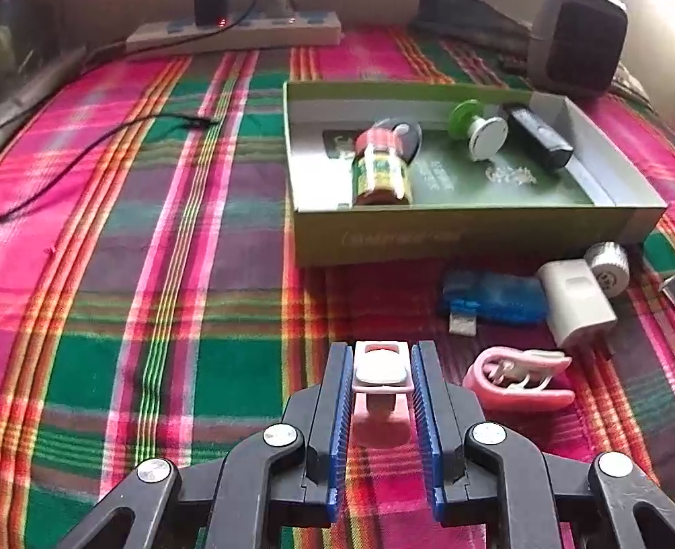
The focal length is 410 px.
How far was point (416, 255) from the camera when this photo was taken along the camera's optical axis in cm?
20.5

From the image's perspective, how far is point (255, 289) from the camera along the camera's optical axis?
0.642ft

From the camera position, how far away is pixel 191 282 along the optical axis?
196 millimetres

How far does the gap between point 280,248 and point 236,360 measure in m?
0.067

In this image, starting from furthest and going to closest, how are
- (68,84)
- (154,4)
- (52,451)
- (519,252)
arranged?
1. (154,4)
2. (68,84)
3. (519,252)
4. (52,451)

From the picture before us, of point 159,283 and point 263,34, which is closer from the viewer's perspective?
point 159,283

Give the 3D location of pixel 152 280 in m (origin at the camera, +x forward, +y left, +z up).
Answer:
(0.196, 0.094, -0.004)

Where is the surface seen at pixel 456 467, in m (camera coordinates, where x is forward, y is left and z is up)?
(0.069, -0.021, -0.036)

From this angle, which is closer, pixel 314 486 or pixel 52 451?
pixel 314 486

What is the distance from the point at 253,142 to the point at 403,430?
0.233m

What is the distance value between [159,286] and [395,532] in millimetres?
153

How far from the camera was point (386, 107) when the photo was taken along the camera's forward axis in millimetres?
291

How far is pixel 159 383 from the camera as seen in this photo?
160 mm

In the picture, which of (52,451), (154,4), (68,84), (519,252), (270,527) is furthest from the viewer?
(154,4)

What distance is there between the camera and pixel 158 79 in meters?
0.356

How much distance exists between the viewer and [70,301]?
7.21 inches

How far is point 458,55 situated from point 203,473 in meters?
0.514

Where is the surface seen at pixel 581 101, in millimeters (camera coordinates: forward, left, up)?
(394, -284, 200)

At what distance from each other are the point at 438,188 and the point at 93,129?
281 mm

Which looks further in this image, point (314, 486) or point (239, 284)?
point (239, 284)

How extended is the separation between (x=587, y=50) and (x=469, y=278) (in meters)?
0.364

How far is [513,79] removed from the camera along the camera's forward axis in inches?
16.26

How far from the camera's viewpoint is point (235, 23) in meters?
0.392
